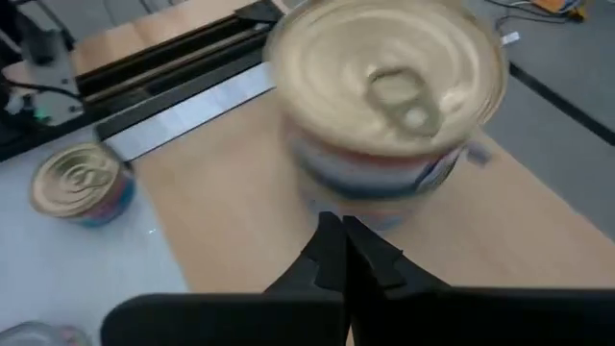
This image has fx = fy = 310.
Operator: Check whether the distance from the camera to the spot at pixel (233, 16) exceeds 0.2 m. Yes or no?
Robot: Yes
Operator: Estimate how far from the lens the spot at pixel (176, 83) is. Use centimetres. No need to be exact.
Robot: 42 cm
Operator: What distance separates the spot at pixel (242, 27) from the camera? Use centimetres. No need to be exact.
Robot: 46 cm
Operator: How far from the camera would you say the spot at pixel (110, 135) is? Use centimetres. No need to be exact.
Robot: 38 cm
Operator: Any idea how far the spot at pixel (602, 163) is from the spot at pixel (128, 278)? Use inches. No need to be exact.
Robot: 58 in
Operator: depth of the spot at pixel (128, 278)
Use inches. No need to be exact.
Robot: 12 in
